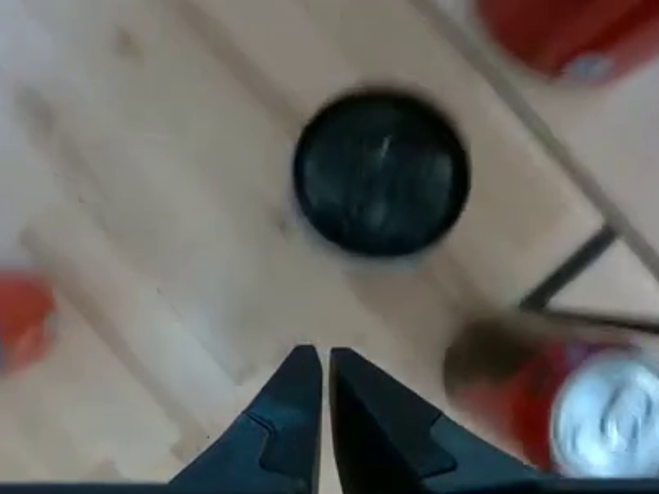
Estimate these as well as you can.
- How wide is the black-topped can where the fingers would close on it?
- 5.4 cm
